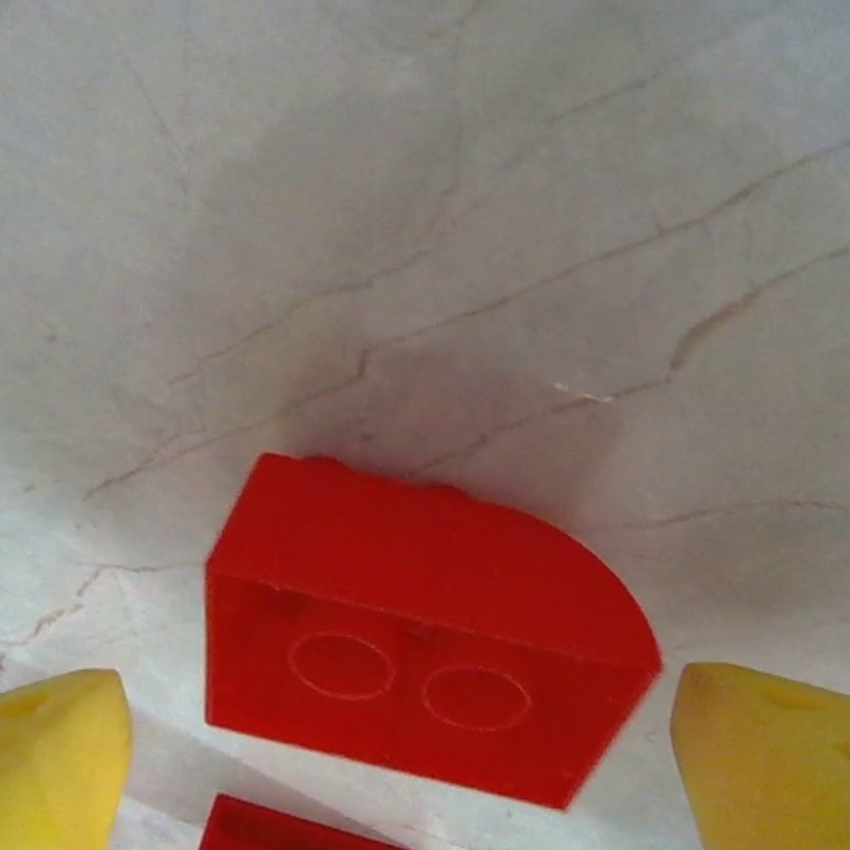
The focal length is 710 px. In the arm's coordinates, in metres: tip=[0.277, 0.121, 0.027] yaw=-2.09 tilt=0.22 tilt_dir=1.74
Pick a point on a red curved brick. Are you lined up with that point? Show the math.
Red curved brick: pixel (432, 605)
Going straight down, the gripper lands at: (398, 702)
Gap right in the image ≈ 0.004 m
Gap up in the image ≈ 0.025 m
Image right, in the arm's axes = (cos(yaw), sin(yaw)) = (cos(-2.09), sin(-2.09)) = (-0.496, -0.868)
Image up, in the arm's axes = (-sin(yaw), cos(yaw)) = (0.868, -0.496)
Move = gap right × image right + gap up × image up = 0.004 × (-0.496, -0.868) + 0.025 × (0.868, -0.496) = (0.020, -0.016) m
Goal = tip + move = (0.277, 0.121) + (0.020, -0.016) = (0.297, 0.105) m
Length of the move = √(0.020² + (-0.016)²) = 0.026 m
Lined up (within 0.02 m)? 0.026 ≥ 0.02, so no
